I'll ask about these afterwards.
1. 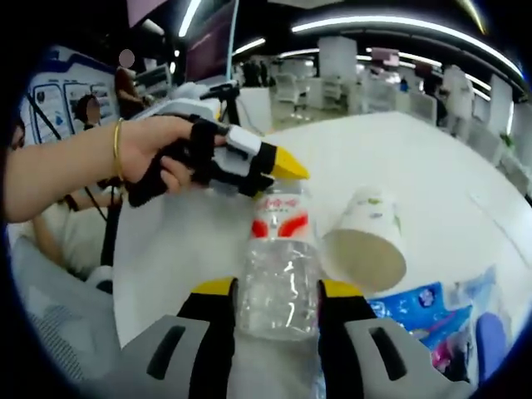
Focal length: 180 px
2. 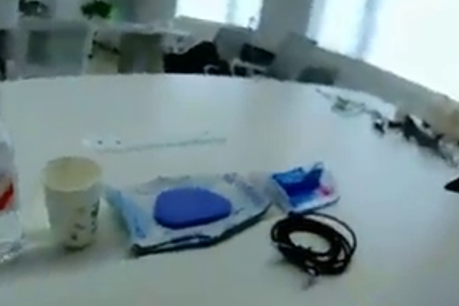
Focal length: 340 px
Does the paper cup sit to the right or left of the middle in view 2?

left

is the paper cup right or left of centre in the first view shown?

right

